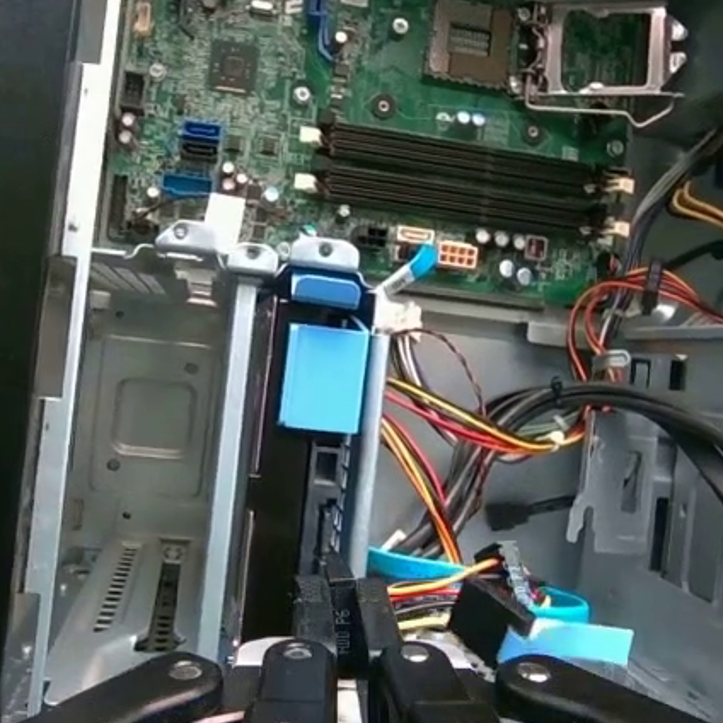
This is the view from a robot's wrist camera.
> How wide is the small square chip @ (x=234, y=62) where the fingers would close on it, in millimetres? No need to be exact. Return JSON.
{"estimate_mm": 21}
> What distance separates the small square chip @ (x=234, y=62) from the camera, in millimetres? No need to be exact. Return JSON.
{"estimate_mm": 304}
